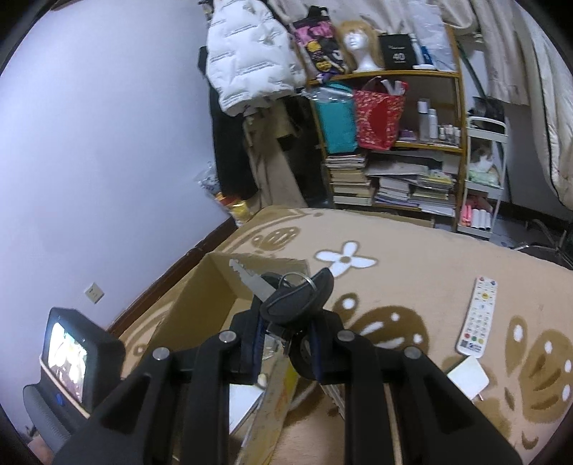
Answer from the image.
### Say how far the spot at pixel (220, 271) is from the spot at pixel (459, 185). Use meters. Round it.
1.02m

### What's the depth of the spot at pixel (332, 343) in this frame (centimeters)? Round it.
8cm

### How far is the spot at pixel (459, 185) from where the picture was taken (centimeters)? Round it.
75cm

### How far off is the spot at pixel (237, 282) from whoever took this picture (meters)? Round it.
0.32m

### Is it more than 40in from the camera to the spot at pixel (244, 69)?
No

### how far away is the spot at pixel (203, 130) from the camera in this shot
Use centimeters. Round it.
110cm

